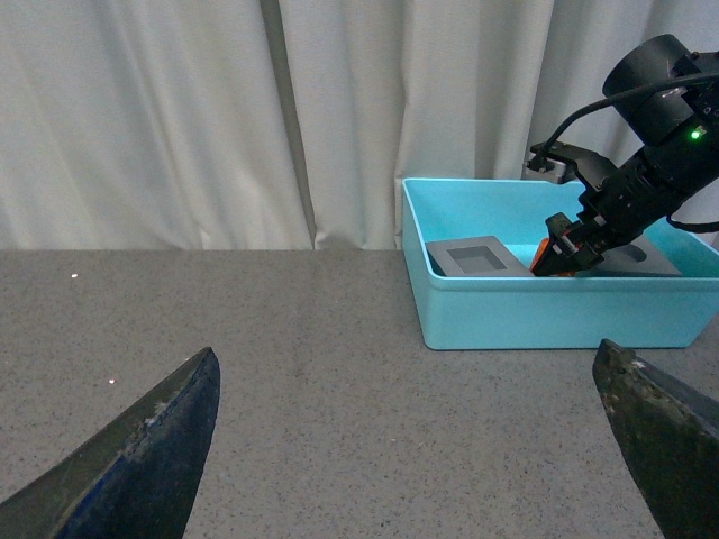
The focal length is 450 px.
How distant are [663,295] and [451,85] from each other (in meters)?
0.325

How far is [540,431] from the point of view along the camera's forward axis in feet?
1.312

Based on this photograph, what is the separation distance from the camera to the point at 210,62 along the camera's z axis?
514 mm

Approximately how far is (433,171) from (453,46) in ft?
0.514

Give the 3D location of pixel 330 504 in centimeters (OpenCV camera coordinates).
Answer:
(-2.1, 17.5, 34.2)

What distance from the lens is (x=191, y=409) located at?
3.28 inches

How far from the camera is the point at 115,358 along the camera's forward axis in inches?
18.25

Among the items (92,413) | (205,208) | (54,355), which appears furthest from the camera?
(205,208)

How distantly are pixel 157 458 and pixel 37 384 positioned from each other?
46.0 centimetres

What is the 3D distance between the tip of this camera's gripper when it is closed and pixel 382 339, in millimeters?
400

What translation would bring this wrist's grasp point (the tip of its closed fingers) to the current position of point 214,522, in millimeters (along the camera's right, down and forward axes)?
(-118, 164, 228)

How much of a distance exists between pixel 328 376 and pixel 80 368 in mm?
252

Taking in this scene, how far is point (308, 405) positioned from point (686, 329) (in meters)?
0.401

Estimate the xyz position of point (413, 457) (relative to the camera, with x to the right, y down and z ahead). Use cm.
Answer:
(4.6, 15.2, 37.6)

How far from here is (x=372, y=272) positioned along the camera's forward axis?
61.0cm

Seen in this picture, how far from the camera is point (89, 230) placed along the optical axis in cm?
62.5

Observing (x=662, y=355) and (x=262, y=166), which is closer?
(x=662, y=355)

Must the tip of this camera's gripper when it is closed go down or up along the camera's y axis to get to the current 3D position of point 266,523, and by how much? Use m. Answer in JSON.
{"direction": "down", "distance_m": 0.165}

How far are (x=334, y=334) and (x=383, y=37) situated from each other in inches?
13.64

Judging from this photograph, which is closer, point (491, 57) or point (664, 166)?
point (664, 166)

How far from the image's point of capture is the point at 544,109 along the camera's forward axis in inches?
22.82

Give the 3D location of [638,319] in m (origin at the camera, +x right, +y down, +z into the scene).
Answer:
(0.288, 0.044, 0.458)

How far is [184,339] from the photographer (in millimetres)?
491

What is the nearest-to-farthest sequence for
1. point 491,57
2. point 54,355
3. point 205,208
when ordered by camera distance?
point 54,355 → point 491,57 → point 205,208

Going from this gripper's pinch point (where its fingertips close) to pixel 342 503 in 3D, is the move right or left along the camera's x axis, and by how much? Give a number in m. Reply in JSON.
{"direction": "left", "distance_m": 0.023}

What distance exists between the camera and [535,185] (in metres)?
0.618
